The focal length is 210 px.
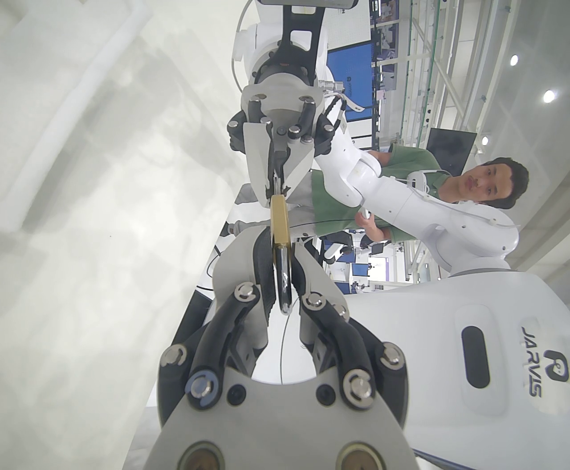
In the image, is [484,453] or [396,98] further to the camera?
[396,98]

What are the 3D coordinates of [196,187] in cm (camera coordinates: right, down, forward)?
(-16.0, -10.8, 39.8)

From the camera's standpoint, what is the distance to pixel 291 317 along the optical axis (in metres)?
0.384

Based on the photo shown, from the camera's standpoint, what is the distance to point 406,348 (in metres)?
0.285

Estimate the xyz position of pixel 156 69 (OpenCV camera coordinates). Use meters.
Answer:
(-0.187, -0.262, 0.300)

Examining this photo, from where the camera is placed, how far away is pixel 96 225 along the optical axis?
0.246m

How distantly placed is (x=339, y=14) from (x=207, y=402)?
4351 millimetres

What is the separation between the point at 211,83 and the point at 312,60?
0.312 meters

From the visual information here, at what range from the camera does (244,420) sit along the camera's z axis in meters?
0.052

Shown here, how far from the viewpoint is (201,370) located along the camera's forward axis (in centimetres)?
6.2

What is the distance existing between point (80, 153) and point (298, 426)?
32.2 cm

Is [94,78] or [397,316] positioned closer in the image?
[94,78]

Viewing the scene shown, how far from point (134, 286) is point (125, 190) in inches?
5.24

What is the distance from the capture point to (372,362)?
70 mm

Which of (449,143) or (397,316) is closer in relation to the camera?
(397,316)

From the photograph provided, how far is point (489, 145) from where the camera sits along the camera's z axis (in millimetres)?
3887

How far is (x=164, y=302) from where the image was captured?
34.5 cm

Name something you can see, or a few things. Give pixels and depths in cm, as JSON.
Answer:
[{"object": "silver shackle", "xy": [282, 284], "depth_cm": 10.8}]
